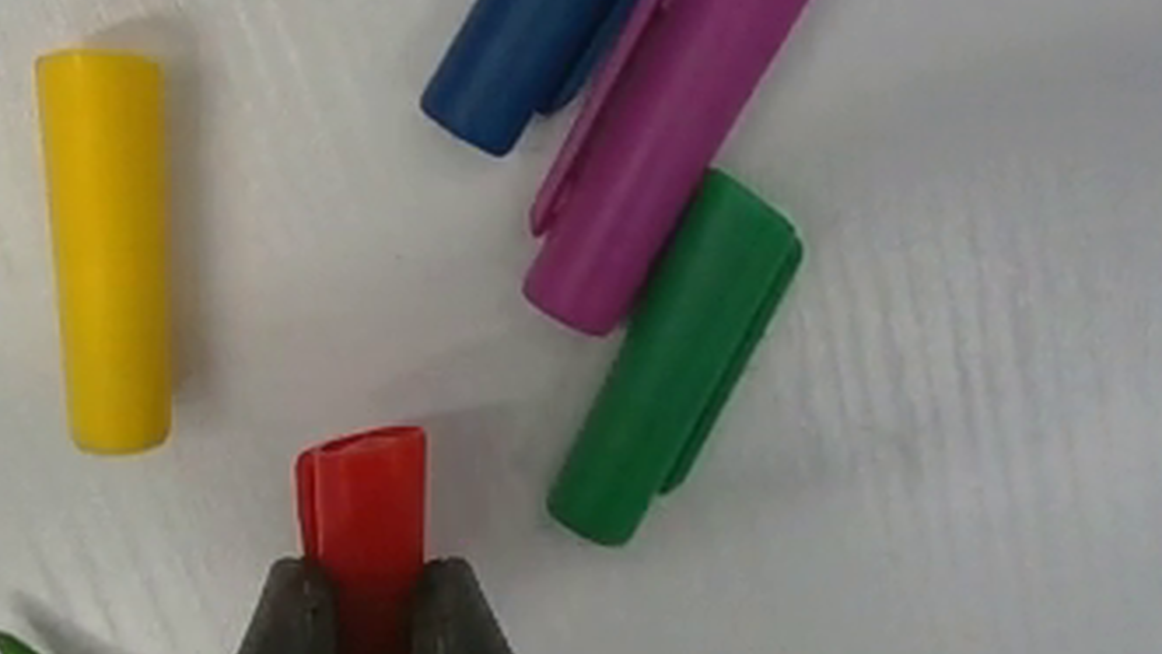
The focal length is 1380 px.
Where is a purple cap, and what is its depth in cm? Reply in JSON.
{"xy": [705, 33], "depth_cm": 13.4}
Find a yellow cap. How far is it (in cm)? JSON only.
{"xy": [99, 96], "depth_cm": 13.4}
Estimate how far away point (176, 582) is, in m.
0.16
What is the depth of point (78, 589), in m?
0.16
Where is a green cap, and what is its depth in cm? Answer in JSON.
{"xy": [722, 278], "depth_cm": 14.2}
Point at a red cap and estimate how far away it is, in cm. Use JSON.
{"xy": [362, 487], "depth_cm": 13.8}
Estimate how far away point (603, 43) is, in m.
0.14
